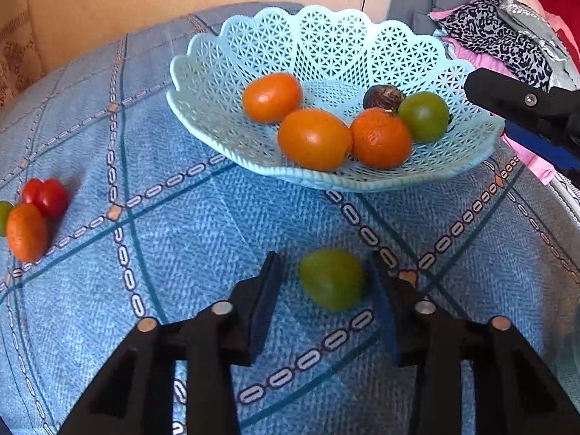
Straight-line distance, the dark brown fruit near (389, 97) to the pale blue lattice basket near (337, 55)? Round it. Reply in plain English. The distance of the dark brown fruit near (389, 97) from the pale blue lattice basket near (337, 55) is about 9 centimetres.
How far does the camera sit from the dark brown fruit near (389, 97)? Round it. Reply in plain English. From where the picture was taken, the dark brown fruit near (389, 97) is about 17 centimetres away.
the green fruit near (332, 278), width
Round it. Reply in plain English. The real width of the green fruit near (332, 278) is roughly 3 centimetres.
